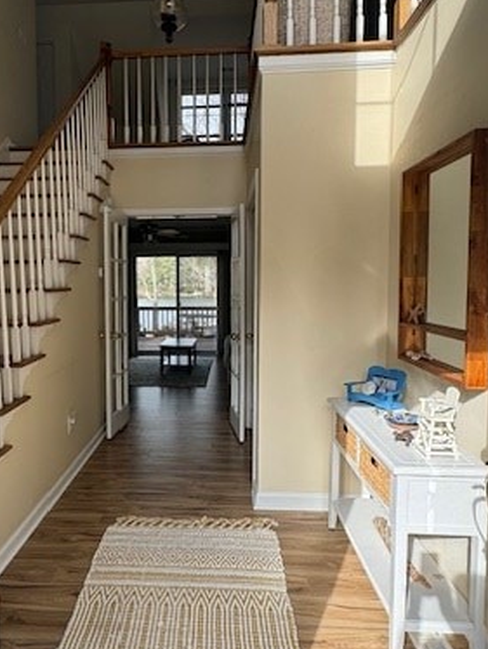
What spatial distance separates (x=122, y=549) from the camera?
2693mm

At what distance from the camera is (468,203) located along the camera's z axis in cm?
215

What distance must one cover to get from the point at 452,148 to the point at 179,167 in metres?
2.90

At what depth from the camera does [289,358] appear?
3.16 metres

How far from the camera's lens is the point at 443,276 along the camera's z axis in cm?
241

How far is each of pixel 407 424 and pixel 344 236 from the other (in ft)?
3.83

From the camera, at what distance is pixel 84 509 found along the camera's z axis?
3146mm

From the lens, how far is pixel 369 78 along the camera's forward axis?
299 centimetres

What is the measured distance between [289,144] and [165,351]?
571 cm

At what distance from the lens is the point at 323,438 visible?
3.21 metres

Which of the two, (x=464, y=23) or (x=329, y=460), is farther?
(x=329, y=460)

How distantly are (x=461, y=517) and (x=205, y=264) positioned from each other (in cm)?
951

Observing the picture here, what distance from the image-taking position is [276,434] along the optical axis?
3204 millimetres

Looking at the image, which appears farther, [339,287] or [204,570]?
[339,287]

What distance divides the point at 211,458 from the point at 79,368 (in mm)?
1252

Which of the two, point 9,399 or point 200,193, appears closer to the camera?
point 9,399

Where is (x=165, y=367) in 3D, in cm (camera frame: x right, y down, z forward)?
(-129, 69, 849)

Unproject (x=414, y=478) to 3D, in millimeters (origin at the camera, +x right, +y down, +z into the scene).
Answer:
(589, 539, 1947)

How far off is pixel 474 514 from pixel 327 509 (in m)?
1.39

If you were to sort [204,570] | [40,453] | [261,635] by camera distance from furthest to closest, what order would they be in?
[40,453] > [204,570] > [261,635]

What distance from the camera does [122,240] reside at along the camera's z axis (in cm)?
476

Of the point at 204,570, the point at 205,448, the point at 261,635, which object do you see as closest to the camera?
the point at 261,635

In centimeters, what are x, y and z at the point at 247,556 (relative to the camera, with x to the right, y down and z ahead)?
(1, 116, 269)
